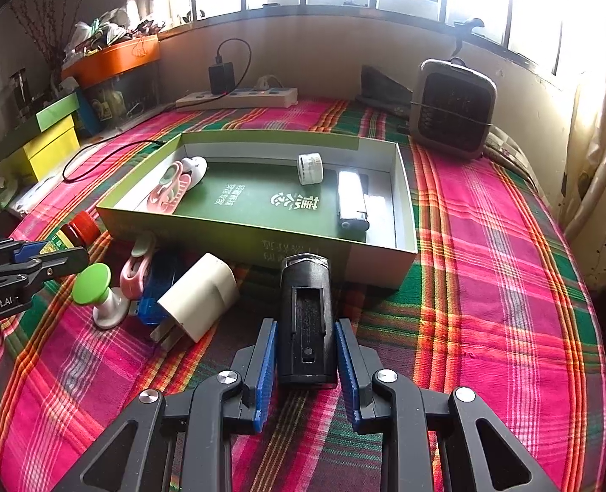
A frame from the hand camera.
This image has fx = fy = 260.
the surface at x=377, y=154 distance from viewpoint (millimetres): 240
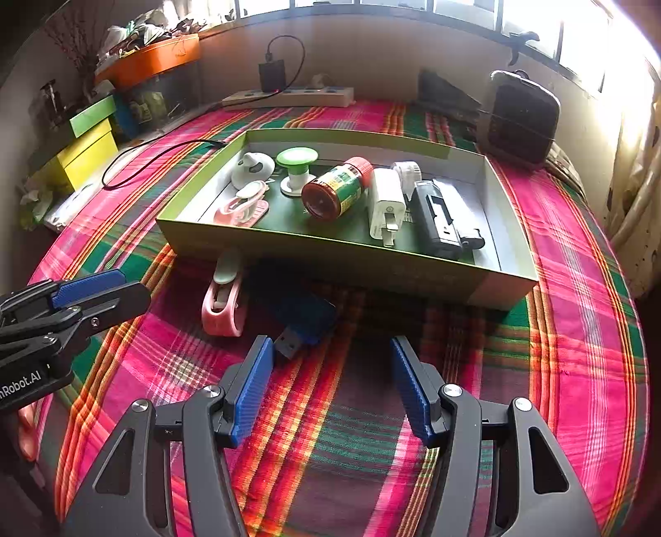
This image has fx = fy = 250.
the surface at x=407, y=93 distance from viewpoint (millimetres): 393
